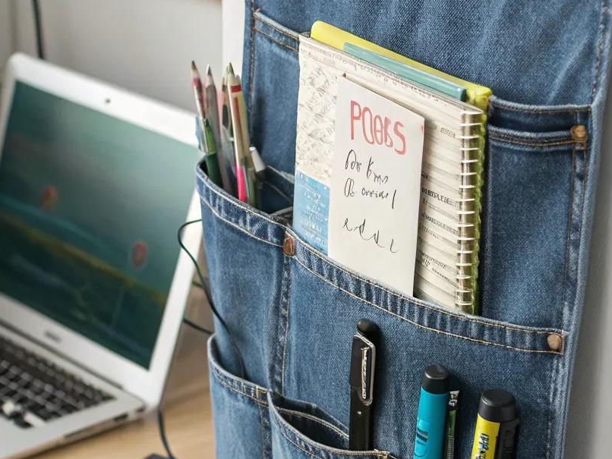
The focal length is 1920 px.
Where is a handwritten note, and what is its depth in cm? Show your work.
Location: (374, 186)
Opposite edges: (367, 88), (381, 281)
Apparent size = √((381 − 367)² + (281 − 88)²) = 194 px
Actual size ≈ 11.8 cm
Depth = focal length × actual size ÷ apparent size = 1920 × 11.8 ÷ 194 = 116.8 cm
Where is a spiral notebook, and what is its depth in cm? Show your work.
Location: (437, 168)
Opposite edges: (300, 42), (477, 300)
Apparent size = √((477 − 300)² + (300 − 42)²) = 313 px
Actual size ≈ 18.7 cm
Depth = focal length × actual size ÷ apparent size = 1920 × 18.7 ÷ 313 = 114.7 cm
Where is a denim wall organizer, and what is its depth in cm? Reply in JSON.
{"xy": [303, 328], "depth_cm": 125.0}
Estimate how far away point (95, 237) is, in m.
1.718
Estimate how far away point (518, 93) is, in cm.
110.6
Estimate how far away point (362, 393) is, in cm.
121.1
